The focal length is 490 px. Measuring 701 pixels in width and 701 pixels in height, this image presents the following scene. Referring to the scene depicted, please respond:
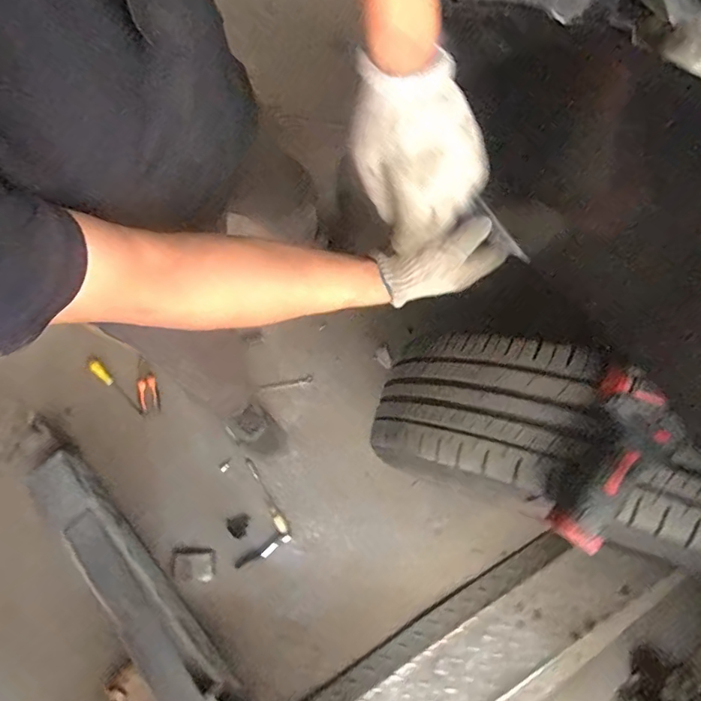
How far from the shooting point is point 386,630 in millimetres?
1122

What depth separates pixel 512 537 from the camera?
1.218 meters

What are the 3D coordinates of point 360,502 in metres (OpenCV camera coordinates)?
(0.025, 0.382, 1.226)

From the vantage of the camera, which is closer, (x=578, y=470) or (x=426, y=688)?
(x=578, y=470)

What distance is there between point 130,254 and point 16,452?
1.032 metres

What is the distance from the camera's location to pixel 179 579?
109.9 cm

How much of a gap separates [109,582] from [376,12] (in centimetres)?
107.8

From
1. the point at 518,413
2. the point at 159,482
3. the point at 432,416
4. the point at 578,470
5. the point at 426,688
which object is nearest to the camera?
the point at 578,470

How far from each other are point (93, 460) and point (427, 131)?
3.726 ft

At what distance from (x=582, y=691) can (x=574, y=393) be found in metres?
0.929

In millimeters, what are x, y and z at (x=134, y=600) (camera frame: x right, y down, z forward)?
(-432, 502, 976)

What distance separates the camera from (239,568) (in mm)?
1126

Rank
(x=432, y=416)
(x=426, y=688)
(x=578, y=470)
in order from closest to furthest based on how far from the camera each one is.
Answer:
(x=578, y=470), (x=432, y=416), (x=426, y=688)

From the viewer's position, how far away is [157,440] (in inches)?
49.02

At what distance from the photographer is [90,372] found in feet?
4.132

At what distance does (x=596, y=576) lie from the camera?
1125 millimetres

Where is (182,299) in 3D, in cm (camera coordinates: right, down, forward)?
(-12.9, -3.9, 37.3)

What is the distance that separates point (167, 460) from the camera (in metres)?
1.225

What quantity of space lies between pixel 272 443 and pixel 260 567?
0.285m

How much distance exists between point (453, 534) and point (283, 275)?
994 mm

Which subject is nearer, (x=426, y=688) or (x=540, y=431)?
(x=540, y=431)

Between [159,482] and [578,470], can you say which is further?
[159,482]

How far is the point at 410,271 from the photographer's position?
1.626 feet
